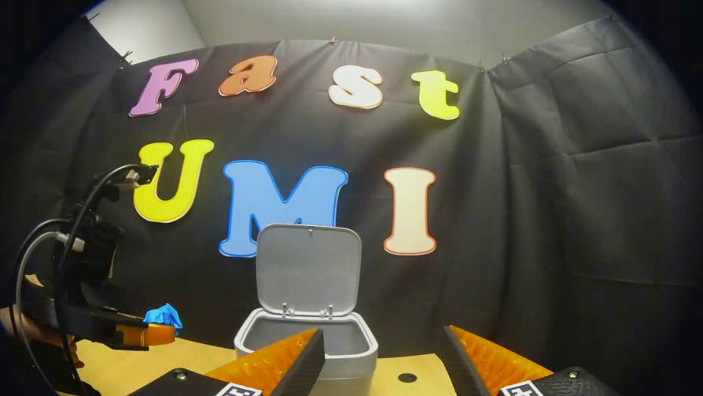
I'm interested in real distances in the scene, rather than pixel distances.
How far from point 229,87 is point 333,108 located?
15.86 inches

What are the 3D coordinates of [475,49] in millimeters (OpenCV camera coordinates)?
(563, -860, 929)

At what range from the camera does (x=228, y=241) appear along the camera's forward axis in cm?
64.0

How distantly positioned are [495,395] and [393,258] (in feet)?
2.16

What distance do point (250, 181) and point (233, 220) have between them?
0.13m

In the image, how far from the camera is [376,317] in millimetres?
657

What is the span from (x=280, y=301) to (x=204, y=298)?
36.8 centimetres

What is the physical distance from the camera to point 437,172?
0.76 m

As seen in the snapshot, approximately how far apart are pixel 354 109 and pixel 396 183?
12.09 inches

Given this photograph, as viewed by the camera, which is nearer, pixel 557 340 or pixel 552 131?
pixel 557 340

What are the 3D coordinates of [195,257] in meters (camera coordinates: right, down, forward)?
(-0.471, 0.180, 0.624)

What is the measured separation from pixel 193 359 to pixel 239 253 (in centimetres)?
38.9

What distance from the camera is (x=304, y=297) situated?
0.45m

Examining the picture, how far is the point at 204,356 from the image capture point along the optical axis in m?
0.48

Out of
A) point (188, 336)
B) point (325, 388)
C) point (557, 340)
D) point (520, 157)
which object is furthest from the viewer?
point (520, 157)

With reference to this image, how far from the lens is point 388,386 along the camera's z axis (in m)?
0.50

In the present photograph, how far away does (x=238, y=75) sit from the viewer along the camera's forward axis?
76.0cm

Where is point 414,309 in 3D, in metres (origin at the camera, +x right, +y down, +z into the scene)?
(0.186, 0.379, 0.676)

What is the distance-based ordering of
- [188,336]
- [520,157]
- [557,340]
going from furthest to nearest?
[520,157] > [188,336] > [557,340]

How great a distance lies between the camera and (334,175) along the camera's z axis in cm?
71.7

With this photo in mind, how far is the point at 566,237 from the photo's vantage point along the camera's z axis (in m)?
0.51

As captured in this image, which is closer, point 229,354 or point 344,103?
point 229,354

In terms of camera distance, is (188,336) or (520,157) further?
(520,157)
